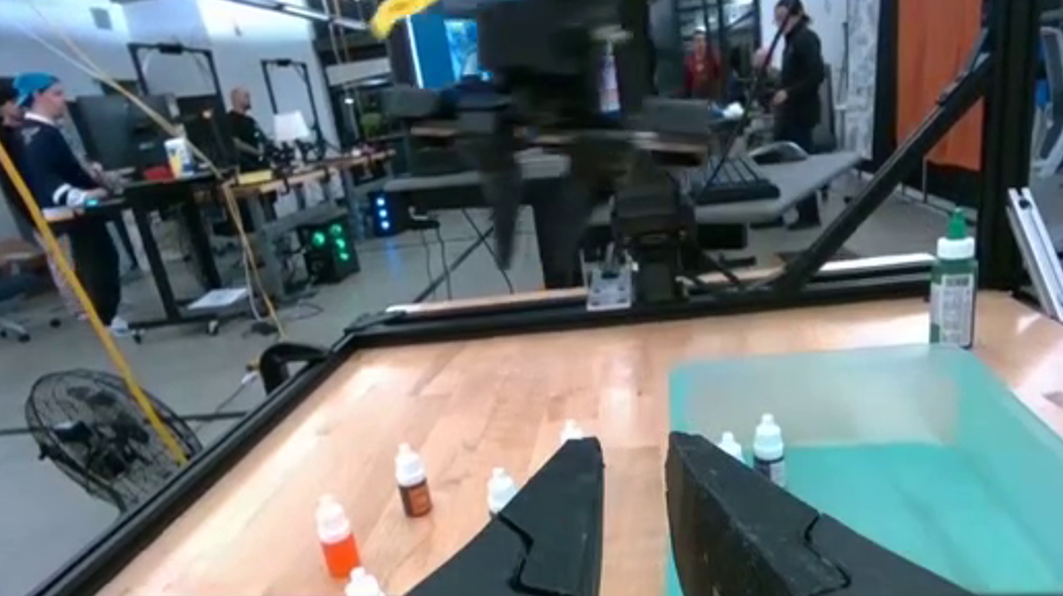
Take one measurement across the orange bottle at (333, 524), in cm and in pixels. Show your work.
True size ≈ 4.8 cm
Edges: (326, 495), (346, 575)
Size in the image = √((346 - 326)² + (575 - 495)²) = 82 px
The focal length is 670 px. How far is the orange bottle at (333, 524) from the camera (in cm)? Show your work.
Distance = focal length · true size / size in the image = 670 · 4.8 / 82 = 39.2 cm
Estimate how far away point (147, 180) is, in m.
3.62
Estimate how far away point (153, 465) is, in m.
1.89
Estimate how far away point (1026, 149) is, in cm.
65.8
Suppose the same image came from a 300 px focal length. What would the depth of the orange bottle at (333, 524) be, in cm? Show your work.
Distance = focal length · true size / size in the image = 300 · 4.8 / 82 = 17.6 cm
